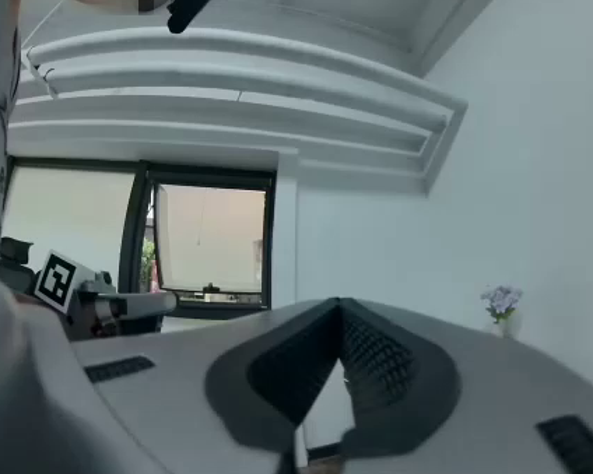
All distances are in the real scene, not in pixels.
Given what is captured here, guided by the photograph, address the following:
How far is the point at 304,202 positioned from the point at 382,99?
2.460ft

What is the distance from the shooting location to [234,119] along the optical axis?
1.153 meters

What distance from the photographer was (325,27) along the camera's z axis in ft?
4.187

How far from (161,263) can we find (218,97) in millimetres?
1180

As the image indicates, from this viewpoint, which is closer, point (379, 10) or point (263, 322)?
point (263, 322)

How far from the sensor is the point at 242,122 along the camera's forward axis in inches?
45.71

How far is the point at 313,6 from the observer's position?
1.200 m

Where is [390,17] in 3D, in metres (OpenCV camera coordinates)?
(0.823, -2.119, 1.210)

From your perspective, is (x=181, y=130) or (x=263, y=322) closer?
(x=263, y=322)

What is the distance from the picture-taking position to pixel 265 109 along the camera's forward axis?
1.098m

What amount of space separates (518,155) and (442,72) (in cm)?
91.2

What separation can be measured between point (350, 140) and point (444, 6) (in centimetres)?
165.1

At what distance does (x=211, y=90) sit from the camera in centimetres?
99.9

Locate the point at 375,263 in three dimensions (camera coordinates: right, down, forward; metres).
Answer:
(0.455, 0.168, 1.189)

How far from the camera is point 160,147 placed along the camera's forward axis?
1.106 m

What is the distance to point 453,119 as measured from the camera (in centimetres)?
96.6

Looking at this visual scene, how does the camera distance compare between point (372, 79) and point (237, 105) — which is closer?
point (372, 79)

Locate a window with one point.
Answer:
(207, 242)
